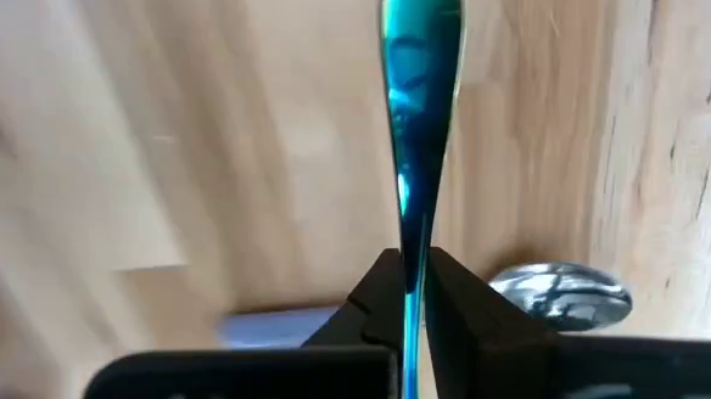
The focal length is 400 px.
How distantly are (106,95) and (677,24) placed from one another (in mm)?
186

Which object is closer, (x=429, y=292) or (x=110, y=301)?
(x=429, y=292)

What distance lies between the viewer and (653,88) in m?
0.122

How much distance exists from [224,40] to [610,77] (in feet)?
0.409

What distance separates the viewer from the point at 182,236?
16.1 cm

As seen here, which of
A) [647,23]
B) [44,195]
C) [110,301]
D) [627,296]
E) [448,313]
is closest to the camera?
[448,313]

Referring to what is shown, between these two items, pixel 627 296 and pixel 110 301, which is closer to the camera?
pixel 627 296

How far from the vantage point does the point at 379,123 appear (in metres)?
0.135

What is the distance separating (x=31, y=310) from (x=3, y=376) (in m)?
0.051

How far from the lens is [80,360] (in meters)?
0.196

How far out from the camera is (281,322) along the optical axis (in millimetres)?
167

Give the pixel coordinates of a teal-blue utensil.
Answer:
[419,113]

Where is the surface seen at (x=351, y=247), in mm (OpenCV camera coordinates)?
(-1, 19, 157)

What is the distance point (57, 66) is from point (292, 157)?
0.084m

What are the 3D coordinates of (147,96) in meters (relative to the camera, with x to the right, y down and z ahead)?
(-0.071, -0.035, 0.139)

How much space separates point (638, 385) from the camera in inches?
1.33

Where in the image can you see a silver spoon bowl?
(563, 292)

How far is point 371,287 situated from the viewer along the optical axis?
0.260 ft

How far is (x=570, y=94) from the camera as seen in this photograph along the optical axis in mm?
125
